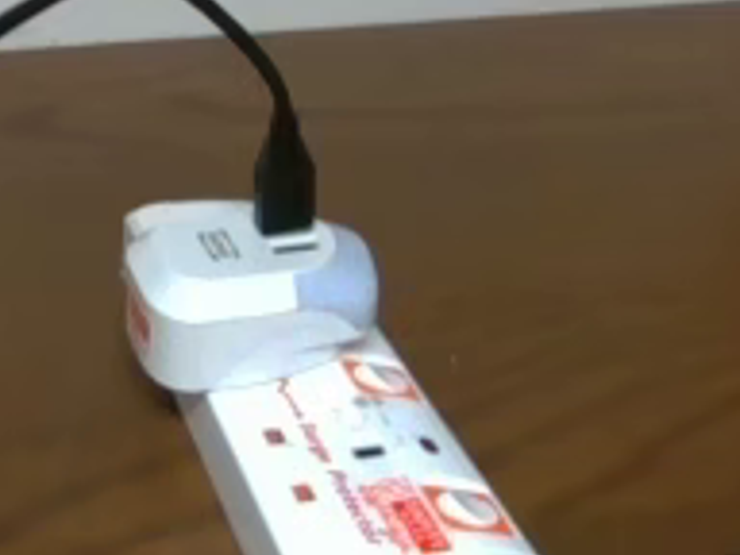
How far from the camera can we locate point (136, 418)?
0.373 metres

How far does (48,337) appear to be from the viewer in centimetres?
40.0

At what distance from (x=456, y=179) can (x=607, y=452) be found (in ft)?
0.549

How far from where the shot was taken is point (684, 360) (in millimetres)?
444

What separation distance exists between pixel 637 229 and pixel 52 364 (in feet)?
0.777

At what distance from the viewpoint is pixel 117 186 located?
19.33 inches

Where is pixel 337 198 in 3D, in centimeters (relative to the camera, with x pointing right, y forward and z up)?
(-1.5, 50.5, 3.1)

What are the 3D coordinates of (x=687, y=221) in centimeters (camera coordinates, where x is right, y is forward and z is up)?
(11.6, 52.4, 2.2)

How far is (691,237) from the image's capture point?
0.515 metres

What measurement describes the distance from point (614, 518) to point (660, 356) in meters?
0.086

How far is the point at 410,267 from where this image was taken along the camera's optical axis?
1.543 feet

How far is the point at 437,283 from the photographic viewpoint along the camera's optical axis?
46.3 cm

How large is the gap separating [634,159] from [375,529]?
0.295 meters

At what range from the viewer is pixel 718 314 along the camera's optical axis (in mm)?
470

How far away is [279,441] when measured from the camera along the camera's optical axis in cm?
33.6

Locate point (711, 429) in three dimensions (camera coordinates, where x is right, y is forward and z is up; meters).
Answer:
(0.097, 0.414, -0.045)

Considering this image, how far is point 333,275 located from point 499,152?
216 mm
